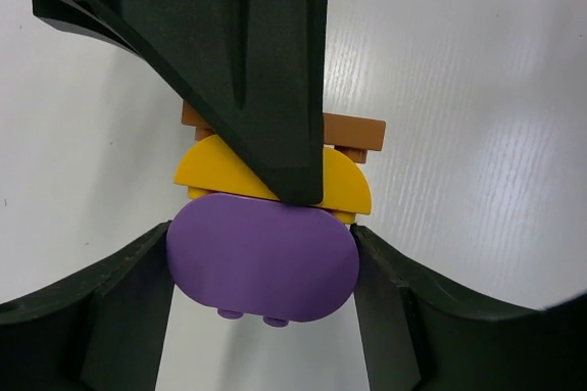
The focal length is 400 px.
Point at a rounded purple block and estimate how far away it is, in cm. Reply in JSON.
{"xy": [270, 259], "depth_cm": 12.7}
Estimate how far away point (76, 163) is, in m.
0.318
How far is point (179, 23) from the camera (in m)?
0.108
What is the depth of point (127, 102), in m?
0.320
